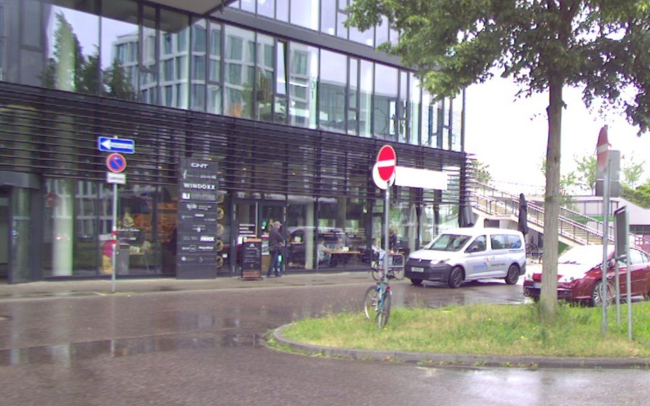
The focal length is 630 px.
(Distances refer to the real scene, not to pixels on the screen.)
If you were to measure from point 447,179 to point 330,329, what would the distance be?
17.7 metres

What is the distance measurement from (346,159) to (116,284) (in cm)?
985

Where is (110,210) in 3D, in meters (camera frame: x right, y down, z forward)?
(-7.37, 0.29, 23.06)

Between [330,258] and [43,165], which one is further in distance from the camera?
[330,258]

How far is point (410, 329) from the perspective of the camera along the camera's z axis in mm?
9537

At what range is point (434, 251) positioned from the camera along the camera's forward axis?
19093 mm

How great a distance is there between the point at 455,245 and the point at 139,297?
10.7 meters

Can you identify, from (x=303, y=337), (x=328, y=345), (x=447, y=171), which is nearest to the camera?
(x=328, y=345)

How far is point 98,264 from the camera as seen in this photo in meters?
19.2

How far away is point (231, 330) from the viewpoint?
10338mm

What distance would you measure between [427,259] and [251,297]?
6.05 metres

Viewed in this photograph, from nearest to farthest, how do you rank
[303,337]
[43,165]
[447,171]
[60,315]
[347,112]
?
[303,337] < [60,315] < [43,165] < [347,112] < [447,171]

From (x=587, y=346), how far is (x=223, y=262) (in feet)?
49.2

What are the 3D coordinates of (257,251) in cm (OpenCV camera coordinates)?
(-207, 148, 2005)

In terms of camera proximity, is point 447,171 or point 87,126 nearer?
point 87,126

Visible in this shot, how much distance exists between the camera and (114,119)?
19.0 meters

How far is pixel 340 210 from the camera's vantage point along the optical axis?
30.4 meters

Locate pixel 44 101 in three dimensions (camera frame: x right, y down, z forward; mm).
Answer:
(-7416, -2582, 18052)

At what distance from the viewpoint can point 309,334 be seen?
9.15 m

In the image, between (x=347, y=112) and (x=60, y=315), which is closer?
(x=60, y=315)

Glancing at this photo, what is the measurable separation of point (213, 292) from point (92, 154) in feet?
18.2

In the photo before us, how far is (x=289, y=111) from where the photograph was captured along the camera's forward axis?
23972mm

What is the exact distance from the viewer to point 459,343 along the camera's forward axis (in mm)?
8153
